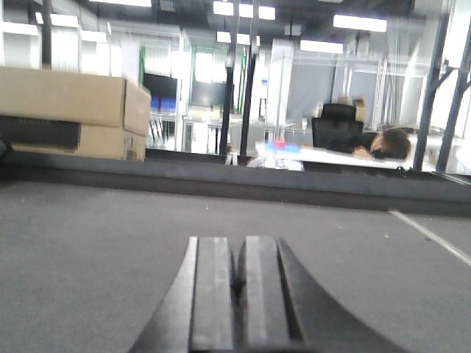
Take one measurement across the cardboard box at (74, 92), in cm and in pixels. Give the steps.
Actual size ≈ 12.1 cm
Edge pixels: (71, 121), (77, 74)
Apparent size = sqrt((77 - 71)^2 + (121 - 74)^2) = 47 px
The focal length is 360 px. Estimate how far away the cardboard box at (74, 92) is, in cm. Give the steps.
Depth = focal length * actual size / apparent size = 360 * 12.1 / 47 = 92.7 cm
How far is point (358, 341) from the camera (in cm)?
6.6
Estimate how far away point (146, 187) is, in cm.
94.0
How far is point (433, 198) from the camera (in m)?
0.939
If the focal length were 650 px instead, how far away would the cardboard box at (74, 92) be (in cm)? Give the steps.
Depth = focal length * actual size / apparent size = 650 * 12.1 / 47 = 167.3 cm
